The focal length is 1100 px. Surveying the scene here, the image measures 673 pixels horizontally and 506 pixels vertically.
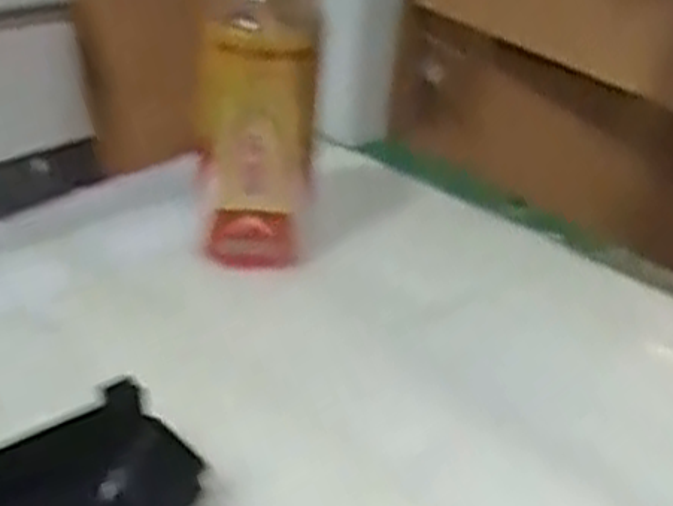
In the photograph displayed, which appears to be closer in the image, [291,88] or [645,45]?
[291,88]

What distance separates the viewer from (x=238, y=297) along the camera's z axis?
60.6 centimetres

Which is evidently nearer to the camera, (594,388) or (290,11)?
(594,388)

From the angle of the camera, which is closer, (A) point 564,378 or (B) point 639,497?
(B) point 639,497

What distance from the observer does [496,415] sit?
523 millimetres

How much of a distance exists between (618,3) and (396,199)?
0.93 meters

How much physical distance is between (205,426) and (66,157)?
181.8cm

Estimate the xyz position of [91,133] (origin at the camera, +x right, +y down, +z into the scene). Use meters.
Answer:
(-0.508, -0.248, 2.271)

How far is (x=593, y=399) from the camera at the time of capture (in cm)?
53.8

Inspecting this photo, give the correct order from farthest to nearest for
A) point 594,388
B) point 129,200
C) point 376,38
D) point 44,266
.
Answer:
point 376,38 > point 129,200 > point 44,266 > point 594,388

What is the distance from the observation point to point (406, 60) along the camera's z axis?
2565 mm

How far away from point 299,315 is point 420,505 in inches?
6.35

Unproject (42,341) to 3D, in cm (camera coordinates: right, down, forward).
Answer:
(-15.3, 4.6, 56.8)

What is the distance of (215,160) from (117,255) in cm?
8.2

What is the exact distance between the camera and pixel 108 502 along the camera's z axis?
0.45 m

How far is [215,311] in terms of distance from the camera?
591 mm

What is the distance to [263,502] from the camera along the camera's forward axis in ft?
1.49

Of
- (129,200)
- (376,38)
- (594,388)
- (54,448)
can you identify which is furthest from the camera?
(376,38)

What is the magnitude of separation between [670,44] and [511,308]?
3.203ft

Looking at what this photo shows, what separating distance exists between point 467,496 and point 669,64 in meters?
1.12

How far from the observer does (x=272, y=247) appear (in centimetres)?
63.7

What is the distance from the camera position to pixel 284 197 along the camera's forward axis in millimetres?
617

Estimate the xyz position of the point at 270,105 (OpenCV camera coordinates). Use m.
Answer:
(-0.035, -0.078, 0.585)
